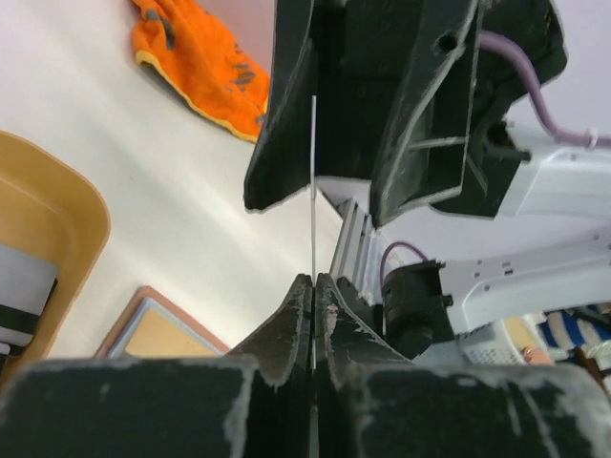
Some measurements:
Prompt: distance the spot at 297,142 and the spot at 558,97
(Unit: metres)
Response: Around 0.547 m.

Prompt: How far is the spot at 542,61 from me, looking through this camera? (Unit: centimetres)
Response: Close to 24.5 cm.

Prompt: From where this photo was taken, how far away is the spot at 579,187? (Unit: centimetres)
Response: The depth is 30.2 cm.

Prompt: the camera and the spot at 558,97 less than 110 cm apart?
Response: yes

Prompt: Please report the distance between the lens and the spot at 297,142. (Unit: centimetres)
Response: It's about 17.9 cm away.

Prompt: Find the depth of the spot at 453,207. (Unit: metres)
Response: Somewhere near 0.297 m.

